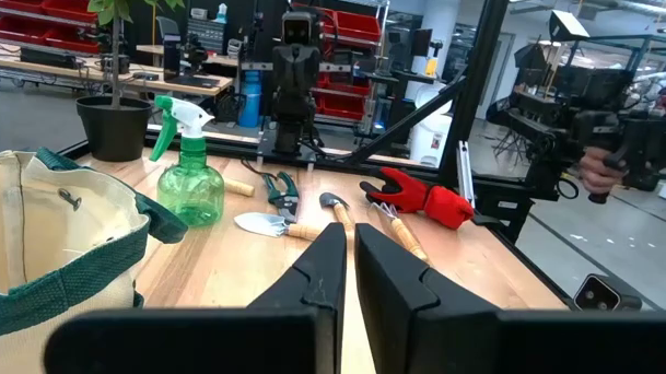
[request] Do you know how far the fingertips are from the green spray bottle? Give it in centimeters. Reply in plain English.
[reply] 38.7 centimetres away.
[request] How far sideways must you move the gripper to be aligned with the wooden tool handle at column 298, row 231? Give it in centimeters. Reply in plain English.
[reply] About 4.0 centimetres left, I think.
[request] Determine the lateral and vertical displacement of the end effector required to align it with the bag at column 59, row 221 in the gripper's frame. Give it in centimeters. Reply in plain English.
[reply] It's 20.2 centimetres left and 6.2 centimetres down.
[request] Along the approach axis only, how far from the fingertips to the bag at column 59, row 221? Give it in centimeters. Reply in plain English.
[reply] Around 13.6 centimetres forward.
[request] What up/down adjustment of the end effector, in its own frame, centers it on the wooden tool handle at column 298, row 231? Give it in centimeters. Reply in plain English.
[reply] It's 17.5 centimetres down in the gripper's frame.
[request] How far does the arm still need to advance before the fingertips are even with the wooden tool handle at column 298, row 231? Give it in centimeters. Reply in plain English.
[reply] 33.4 centimetres ahead.
